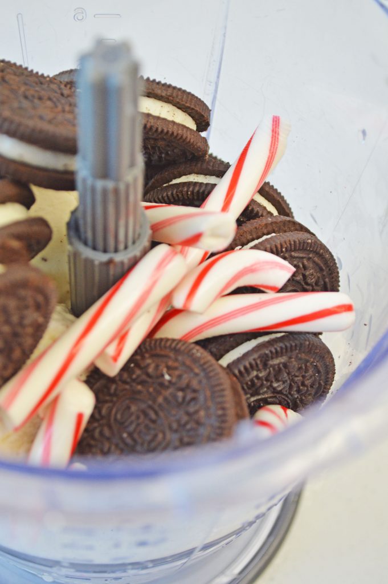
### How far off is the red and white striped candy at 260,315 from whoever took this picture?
Roughly 28.1 centimeters.

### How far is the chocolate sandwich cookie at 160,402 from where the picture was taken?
Roughly 25.7 centimeters.

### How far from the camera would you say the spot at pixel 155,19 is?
Roughly 37.8 centimeters.

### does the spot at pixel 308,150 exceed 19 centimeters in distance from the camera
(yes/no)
Yes.

